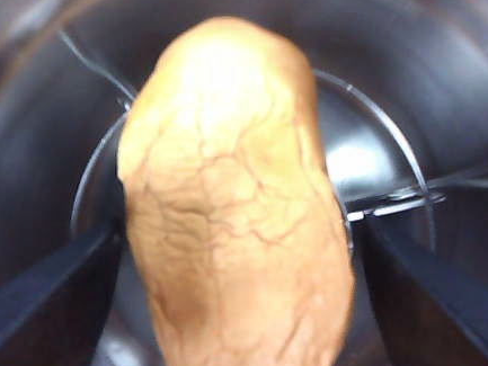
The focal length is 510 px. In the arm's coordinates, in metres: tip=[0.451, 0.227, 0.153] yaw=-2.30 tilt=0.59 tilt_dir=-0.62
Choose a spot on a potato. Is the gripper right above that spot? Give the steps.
Potato: at (238, 201)
Going straight down, the gripper lands at: (244, 231)
Error right in the picture ≈ 0.000 m
Error up in the picture ≈ 0.006 m
Picture right, in the arm's axes = (cos(yaw), sin(yaw)) = (cos(-2.30), sin(-2.30)) = (-0.666, -0.746)
Picture up, in the arm's axes = (-sin(yaw), cos(yaw)) = (0.746, -0.666)
Move = error right × picture right + error up × picture up = 0.000 × (-0.666, -0.746) + 0.006 × (0.746, -0.666) = (0.004, -0.004) m
New position = tip + move = (0.451, 0.227) + (0.004, -0.004) = (0.455, 0.223) m
Length of the move = √(0.004² + (-0.004)²) = 0.006 m
Lined up (within 0.02 m)? 0.006 < 0.02, so yes
